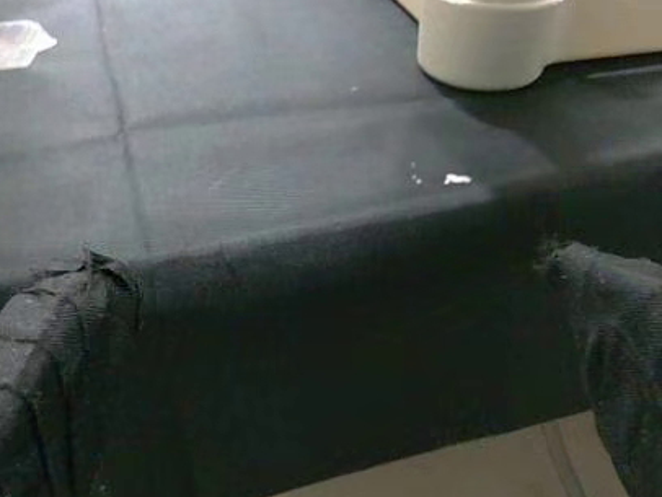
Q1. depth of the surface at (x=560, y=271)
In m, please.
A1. approximately 0.104 metres

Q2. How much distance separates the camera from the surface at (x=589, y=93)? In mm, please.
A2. approximately 286 millimetres

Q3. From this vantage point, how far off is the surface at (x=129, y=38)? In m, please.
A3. approximately 0.318 metres

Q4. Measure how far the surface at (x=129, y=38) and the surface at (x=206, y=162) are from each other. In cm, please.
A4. approximately 12.1 centimetres

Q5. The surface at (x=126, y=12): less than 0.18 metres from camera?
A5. nope

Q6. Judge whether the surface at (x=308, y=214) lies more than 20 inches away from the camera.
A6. nope

